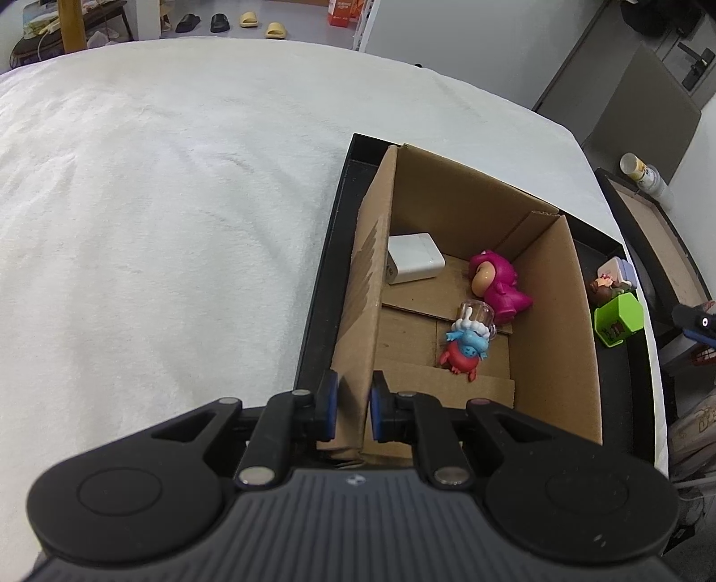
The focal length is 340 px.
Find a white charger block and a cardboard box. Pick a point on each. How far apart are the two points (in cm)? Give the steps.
White charger block: at (414, 263), depth ≈ 25.4 cm
Cardboard box: at (555, 314), depth ≈ 21.9 cm
Difference across the image ≈ 11.2 cm
Depth difference = 25.4 - 21.9 = 3.5 cm
Distance = √(difference across the image² + depth difference²) = √(11.2² + 3.5²) = 11.7 cm
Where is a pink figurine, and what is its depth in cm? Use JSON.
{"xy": [499, 284], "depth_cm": 24.9}
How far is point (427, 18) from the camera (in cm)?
104.1
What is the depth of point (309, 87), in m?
0.40
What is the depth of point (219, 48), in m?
0.42
